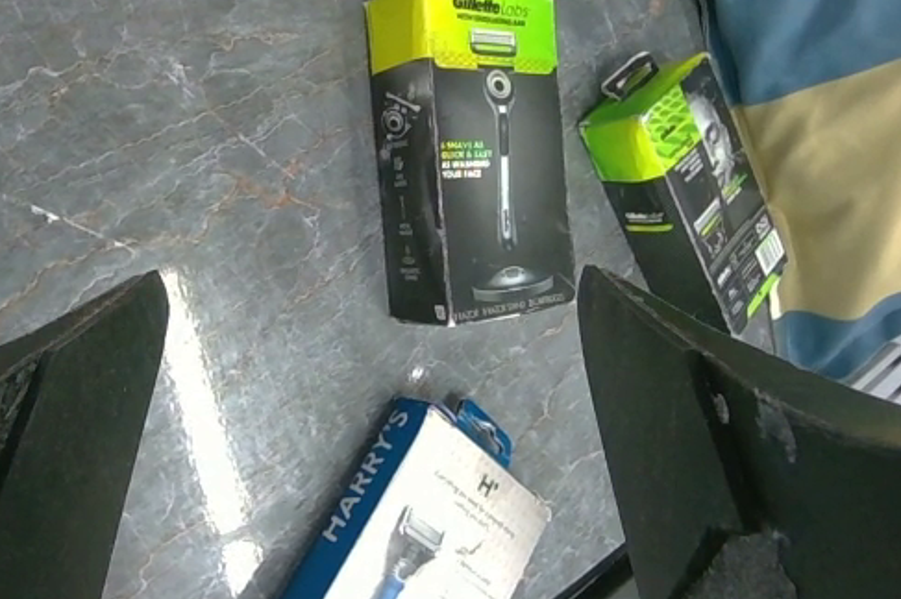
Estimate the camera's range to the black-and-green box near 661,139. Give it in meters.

0.471

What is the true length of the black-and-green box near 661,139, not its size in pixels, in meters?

0.204

